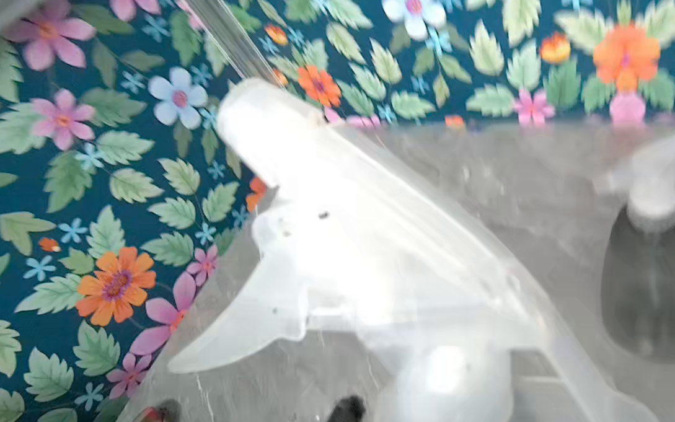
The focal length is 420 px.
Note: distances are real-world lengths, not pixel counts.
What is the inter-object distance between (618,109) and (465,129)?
212mm

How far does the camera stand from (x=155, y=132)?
0.693 metres

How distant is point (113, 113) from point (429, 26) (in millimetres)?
457

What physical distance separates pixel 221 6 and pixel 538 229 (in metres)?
0.587

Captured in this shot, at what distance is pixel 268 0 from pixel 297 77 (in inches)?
5.37

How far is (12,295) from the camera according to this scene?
593 mm

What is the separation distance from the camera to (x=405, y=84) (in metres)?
0.625

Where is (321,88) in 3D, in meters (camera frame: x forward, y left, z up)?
(0.738, 0.022, 0.204)

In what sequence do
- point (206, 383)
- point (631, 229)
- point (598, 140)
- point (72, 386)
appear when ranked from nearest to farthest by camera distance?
1. point (631, 229)
2. point (598, 140)
3. point (206, 383)
4. point (72, 386)

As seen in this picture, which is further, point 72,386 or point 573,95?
point 72,386

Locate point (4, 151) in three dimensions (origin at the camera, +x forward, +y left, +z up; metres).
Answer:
(0.572, 0.383, 0.069)

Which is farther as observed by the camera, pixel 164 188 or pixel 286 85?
pixel 286 85

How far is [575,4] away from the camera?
404 millimetres

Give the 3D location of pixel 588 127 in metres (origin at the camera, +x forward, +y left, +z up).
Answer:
(0.488, -0.328, 0.102)

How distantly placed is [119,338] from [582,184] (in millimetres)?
668

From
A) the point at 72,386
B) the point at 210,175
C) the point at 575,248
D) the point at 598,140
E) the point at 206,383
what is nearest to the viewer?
the point at 575,248

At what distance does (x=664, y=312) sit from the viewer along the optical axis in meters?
0.278

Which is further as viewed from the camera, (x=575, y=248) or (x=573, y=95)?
(x=573, y=95)

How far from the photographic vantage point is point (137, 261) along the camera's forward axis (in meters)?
0.693

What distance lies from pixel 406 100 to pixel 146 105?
15.41 inches

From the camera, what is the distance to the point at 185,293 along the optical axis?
2.466 feet

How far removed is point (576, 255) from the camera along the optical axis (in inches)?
15.90

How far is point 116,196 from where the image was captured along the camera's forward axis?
26.11 inches
